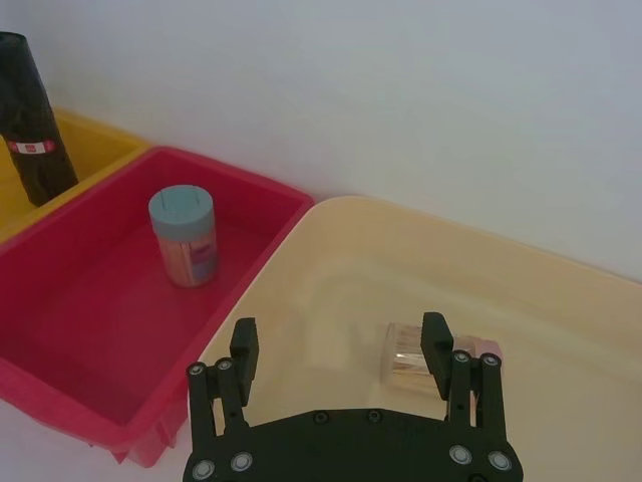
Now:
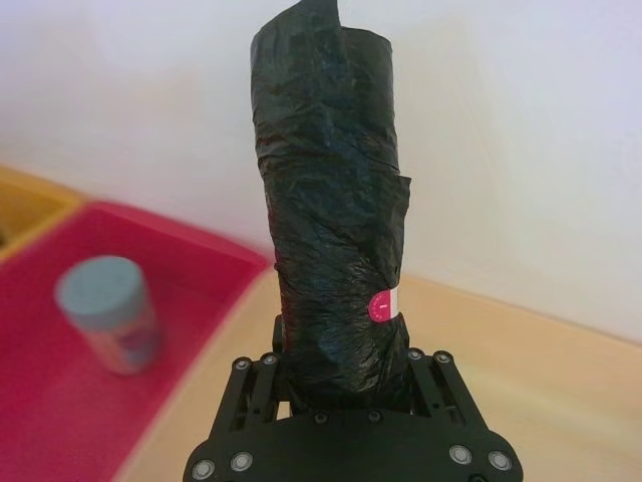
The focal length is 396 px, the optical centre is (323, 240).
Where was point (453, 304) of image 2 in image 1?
[468, 242]
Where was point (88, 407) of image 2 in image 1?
[159, 309]
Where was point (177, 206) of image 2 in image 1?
[234, 152]
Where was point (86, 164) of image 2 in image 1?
[157, 111]
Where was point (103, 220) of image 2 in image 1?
[168, 161]
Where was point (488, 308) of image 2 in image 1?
[496, 246]
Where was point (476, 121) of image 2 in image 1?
[502, 81]
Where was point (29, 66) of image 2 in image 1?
[123, 22]
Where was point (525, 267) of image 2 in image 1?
[529, 209]
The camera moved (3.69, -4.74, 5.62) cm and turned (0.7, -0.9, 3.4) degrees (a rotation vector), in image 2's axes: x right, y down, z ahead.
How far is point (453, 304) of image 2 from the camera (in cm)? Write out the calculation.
Same point in image 1: (468, 242)
Lens distortion: small
With the camera's turn undone = (468, 242) rotated by (-0.7, 0.9, -3.4) degrees = (475, 238)
Parallax in y = 238 - 304 = -66 px
Pixels from centre = 238 - 240 = -2 px
Depth = (focal length × move down - pixels from centre × move ahead) / parallax = (396 × (-4.74) - (-2) × 5.62) / (-66) = (-1877.04 - (-11.24)) / (-66) = -1865.8 / (-66) = 28.3 cm
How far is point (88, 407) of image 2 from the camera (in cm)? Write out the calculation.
Same point in image 1: (159, 309)
Lens distortion: small
With the camera's turn undone = (159, 309) rotated by (-0.7, 0.9, -3.4) degrees = (170, 323)
Parallax in y = 323 - 407 = -84 px
Pixels from centre = 323 - 240 = 83 px
Depth = (focal length × move down - pixels from centre × move ahead) / parallax = (396 × (-4.74) - 83 × 5.62) / (-84) = (-1877.04 - 466.46) / (-84) = -2343.5 / (-84) = 27.9 cm
